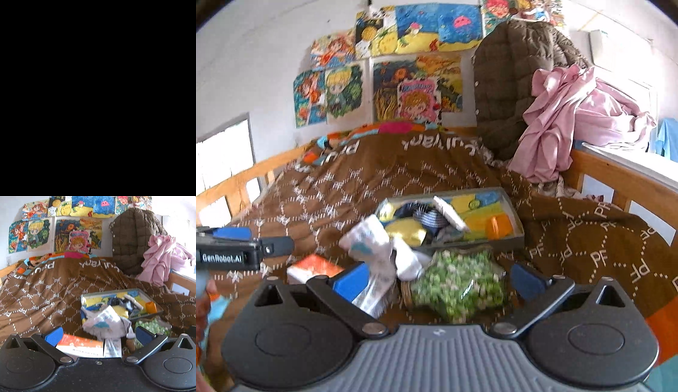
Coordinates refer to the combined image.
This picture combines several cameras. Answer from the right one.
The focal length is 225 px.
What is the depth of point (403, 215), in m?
0.453
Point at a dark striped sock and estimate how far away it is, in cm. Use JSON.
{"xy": [431, 215], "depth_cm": 42.8}
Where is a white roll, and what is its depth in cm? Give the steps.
Position in the image: (449, 211)
Opposite edges: (433, 196), (465, 231)
Apparent size = sqrt((465 - 433)^2 + (231 - 196)^2) = 47 px
Actual size ≈ 9.6 cm
Distance = focal length * actual size / apparent size = 225 * 9.6 / 47 = 46.0 cm
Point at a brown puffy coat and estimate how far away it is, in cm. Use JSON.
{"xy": [509, 91], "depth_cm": 77.9}
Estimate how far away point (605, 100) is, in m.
0.478
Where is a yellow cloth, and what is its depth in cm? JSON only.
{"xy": [407, 231], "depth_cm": 42.3}
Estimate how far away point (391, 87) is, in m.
1.142
